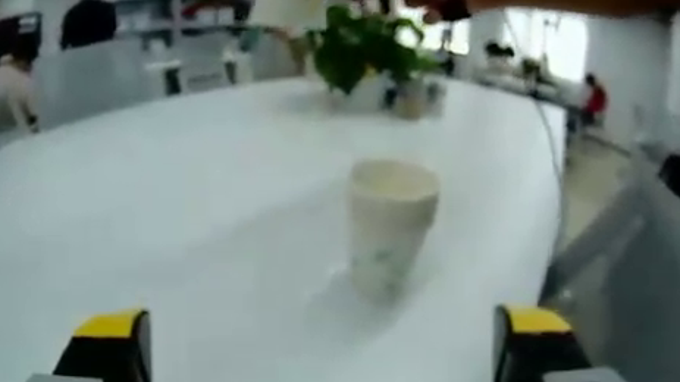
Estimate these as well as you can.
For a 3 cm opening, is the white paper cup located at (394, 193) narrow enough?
No

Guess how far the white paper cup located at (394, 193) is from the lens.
Estimated at 22.6 cm.

